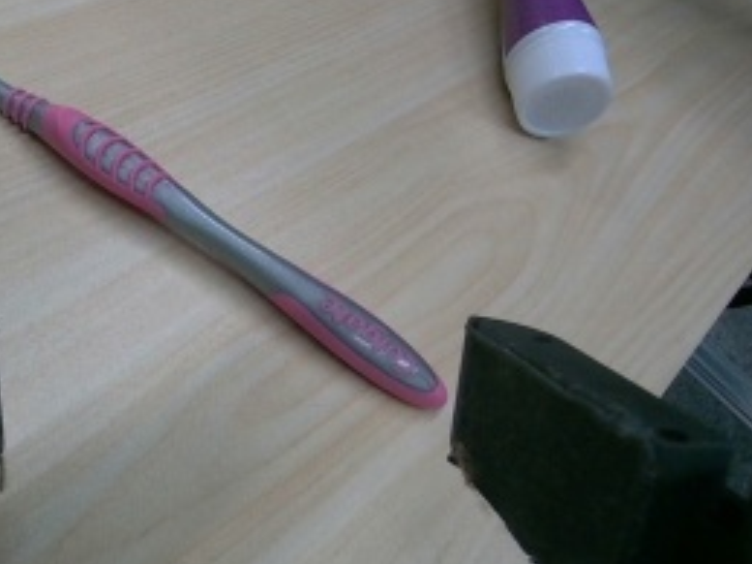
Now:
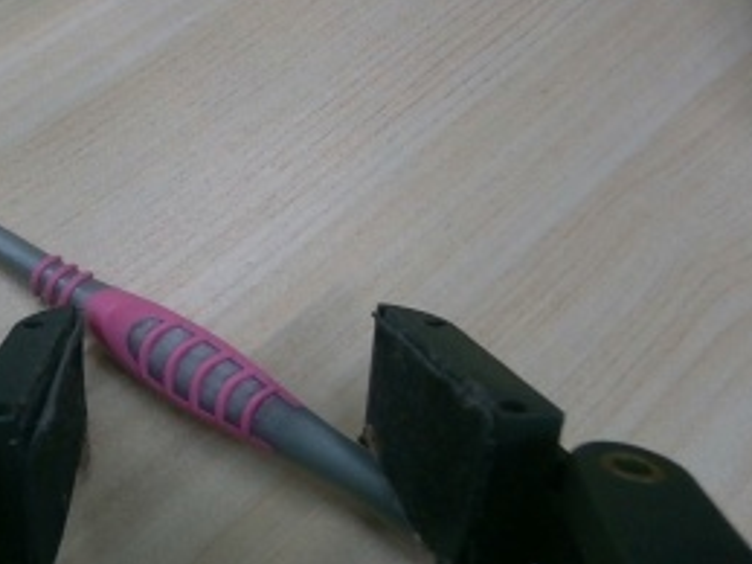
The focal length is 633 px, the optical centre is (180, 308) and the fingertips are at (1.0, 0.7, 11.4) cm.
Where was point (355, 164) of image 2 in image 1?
[229, 86]
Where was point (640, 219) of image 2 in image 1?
[405, 148]
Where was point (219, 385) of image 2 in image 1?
[130, 167]
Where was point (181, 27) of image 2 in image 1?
out of view
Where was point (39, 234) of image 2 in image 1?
[10, 81]
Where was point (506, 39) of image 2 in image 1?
[329, 40]
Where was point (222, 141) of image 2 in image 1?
[140, 57]
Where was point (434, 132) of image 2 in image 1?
[281, 79]
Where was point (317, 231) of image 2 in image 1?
[203, 116]
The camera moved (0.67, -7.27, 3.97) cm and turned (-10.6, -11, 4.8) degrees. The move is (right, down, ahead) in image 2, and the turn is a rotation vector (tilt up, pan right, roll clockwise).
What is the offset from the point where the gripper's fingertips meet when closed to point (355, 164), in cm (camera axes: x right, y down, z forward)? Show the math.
Same point in image 1: (229, 86)
Lens distortion: small
With the camera's turn undone = (229, 86) rotated by (10.6, 11, -4.8) degrees = (338, -76)
Parallax in y = -76 - 164 = -240 px
Pixels from centre = -76 - 308 = -384 px
Depth = (focal length * move down - pixels from centre * move ahead) / parallax = (633 * (-7.27) - (-384) * 3.97) / (-240) = (-4601.91 - (-1524.48)) / (-240) = -3077.43 / (-240) = 12.8 cm
Right of the camera = (x - centre x) * depth / focal length = (355 - 180) * 12.8 / 633 = 3.5 cm
Down from the camera = (y - centre y) * depth / focal length = (164 - 308) * 12.8 / 633 = -2.9 cm
From the fingertips = (right, down, depth) - fingertips = (3.5, -2.9, 12.8) - (1.0, 0.7, 11.4) = (2.5, -3.6, 1.4) cm
If I closed now, would that point be between the fingertips? no
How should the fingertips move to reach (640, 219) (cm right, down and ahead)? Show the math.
Same point in image 1: (405, 148)
Lens distortion: small
With the camera's turn undone = (405, 148) rotated by (10.6, 11, -4.8) degrees = (555, -35)
Parallax in y = -35 - 219 = -254 px
Pixels from centre = -35 - 308 = -343 px
Depth = (focal length * move down - pixels from centre * move ahead) / parallax = (633 * (-7.27) - (-343) * 3.97) / (-254) = (-4601.91 - (-1361.71)) / (-254) = -3240.2 / (-254) = 12.8 cm
Right of the camera = (x - centre x) * depth / focal length = (640 - 180) * 12.8 / 633 = 9.3 cm
Down from the camera = (y - centre y) * depth / focal length = (219 - 308) * 12.8 / 633 = -1.8 cm
From the fingertips = (right, down, depth) - fingertips = (9.3, -1.8, 12.8) - (1.0, 0.7, 11.4) = (8.3, -2.5, 1.4) cm
If I closed now, would that point be between the fingertips? no
